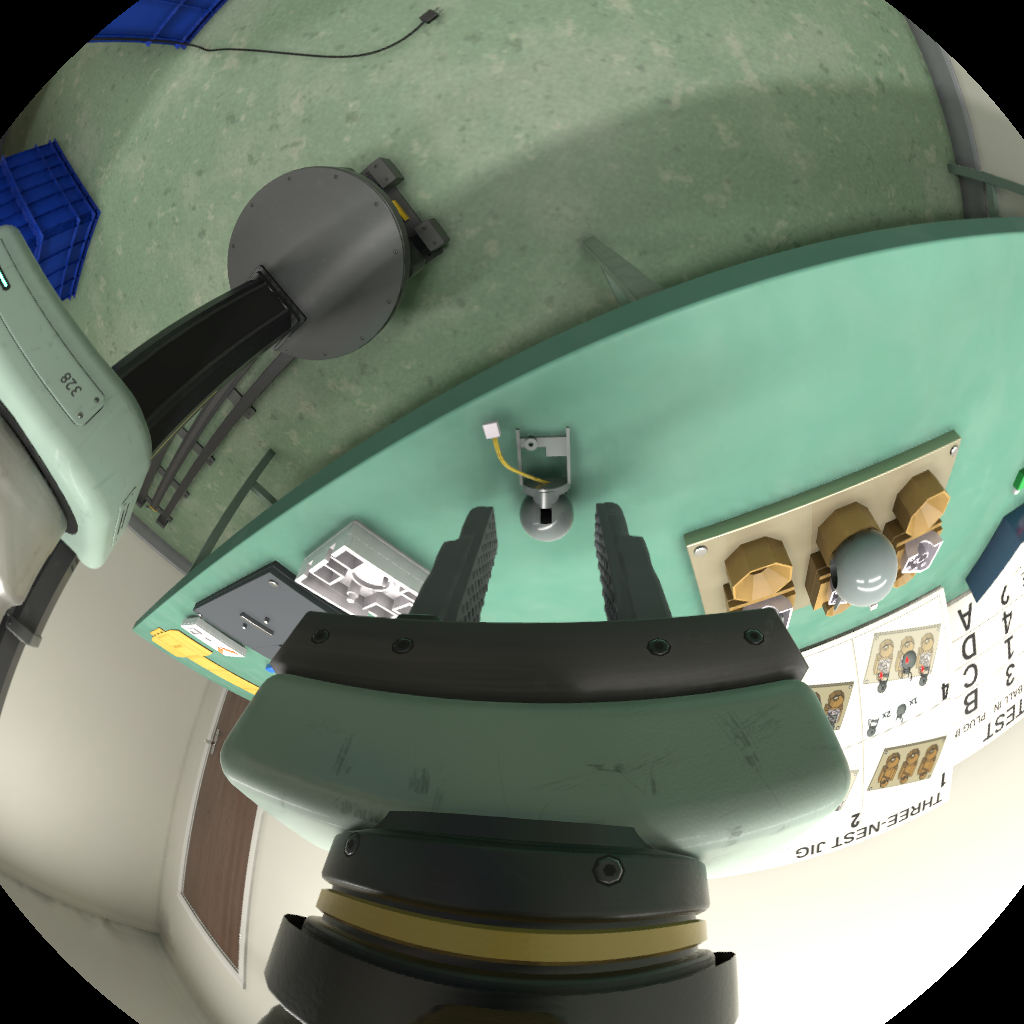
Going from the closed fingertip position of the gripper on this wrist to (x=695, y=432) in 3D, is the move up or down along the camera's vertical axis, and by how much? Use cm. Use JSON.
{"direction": "up", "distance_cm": 3.9}

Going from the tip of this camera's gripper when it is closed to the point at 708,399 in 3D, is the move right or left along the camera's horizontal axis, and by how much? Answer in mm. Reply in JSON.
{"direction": "right", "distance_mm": 64}

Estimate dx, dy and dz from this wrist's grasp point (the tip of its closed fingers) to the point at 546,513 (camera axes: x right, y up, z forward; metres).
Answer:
(0.001, 0.005, 0.003)

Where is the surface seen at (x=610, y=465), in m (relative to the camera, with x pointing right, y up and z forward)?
(0.044, 0.021, 0.164)

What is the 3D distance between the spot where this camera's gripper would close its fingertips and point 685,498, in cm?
7.3

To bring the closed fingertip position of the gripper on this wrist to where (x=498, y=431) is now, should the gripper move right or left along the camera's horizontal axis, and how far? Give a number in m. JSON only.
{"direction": "left", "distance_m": 0.020}

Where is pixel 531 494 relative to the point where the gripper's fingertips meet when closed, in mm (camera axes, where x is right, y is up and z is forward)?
(-6, 13, -3)

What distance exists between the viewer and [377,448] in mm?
173

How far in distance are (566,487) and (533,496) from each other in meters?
0.01

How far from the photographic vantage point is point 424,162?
569 millimetres

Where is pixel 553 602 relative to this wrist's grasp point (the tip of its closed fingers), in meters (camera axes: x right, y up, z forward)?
(0.014, -0.055, 0.088)

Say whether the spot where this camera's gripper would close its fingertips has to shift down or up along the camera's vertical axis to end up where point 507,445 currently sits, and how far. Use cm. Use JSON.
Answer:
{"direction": "up", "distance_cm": 3.4}

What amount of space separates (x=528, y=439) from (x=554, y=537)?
44 millimetres

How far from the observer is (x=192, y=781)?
1197 mm

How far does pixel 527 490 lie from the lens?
161 millimetres

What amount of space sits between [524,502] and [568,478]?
0.02 m

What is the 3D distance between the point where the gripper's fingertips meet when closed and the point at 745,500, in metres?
0.11

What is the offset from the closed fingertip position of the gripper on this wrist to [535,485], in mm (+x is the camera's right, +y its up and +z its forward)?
(-4, 17, -3)

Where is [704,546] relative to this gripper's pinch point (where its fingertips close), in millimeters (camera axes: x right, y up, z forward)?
(88, -13, 22)

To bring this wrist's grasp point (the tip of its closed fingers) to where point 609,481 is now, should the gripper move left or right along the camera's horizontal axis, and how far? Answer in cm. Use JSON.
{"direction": "right", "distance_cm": 3.0}
